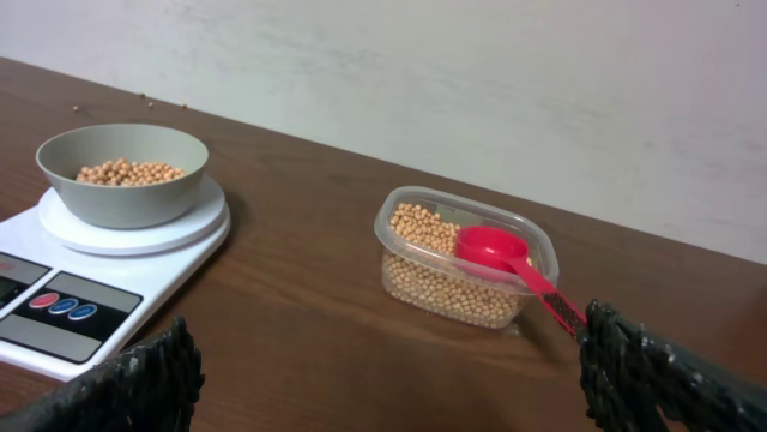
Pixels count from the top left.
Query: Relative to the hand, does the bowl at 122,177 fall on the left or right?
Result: Left.
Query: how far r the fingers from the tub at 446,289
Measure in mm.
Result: About 239 mm.
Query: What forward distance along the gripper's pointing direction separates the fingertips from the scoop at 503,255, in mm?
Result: About 222 mm.
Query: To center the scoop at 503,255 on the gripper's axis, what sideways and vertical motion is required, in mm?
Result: Right: 106 mm / down: 102 mm.
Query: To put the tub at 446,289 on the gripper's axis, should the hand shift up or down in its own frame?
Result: Down.
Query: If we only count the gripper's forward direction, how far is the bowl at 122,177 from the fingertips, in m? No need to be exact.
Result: About 0.24 m.
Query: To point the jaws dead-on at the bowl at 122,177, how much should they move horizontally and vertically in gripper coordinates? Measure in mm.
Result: Left: 224 mm / down: 38 mm.
